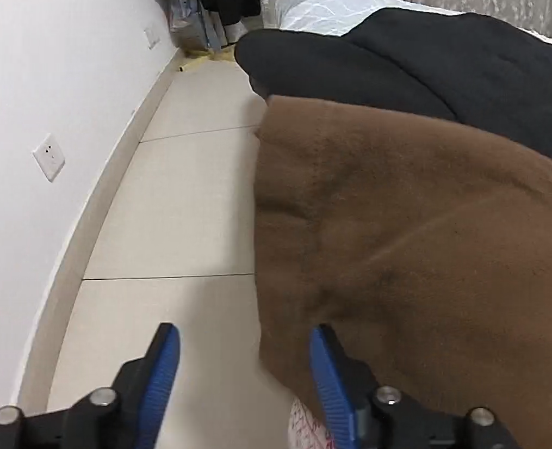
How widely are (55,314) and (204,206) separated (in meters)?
0.506

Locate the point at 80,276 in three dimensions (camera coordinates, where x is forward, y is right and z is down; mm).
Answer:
(828, -543, 134)

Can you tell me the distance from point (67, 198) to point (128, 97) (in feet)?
1.795

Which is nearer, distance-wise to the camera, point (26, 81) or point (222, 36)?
point (26, 81)

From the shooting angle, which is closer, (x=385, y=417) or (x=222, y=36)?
(x=385, y=417)

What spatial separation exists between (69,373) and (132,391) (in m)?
0.787

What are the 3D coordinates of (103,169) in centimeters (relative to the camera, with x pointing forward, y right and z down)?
(100.1, -55.6, -19.3)

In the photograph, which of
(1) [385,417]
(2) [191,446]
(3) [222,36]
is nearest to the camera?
(1) [385,417]

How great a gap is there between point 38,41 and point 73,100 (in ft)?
0.751

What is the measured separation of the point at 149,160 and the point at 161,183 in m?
0.166

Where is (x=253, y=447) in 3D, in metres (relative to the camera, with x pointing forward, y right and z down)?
(0.532, -0.036, 0.410)

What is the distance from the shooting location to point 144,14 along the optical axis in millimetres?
1217

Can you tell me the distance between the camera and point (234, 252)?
0.825 m

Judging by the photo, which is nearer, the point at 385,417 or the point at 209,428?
the point at 385,417

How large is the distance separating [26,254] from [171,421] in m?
0.510

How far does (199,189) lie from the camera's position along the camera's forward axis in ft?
3.295

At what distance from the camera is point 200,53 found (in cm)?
170.8

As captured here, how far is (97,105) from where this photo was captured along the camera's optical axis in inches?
37.53

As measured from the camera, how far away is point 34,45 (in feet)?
2.094

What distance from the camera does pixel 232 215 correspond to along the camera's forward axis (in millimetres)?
912

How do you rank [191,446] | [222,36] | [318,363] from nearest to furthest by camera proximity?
[318,363], [191,446], [222,36]

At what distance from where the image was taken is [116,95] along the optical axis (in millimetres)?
1074

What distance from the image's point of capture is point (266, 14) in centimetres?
144.8
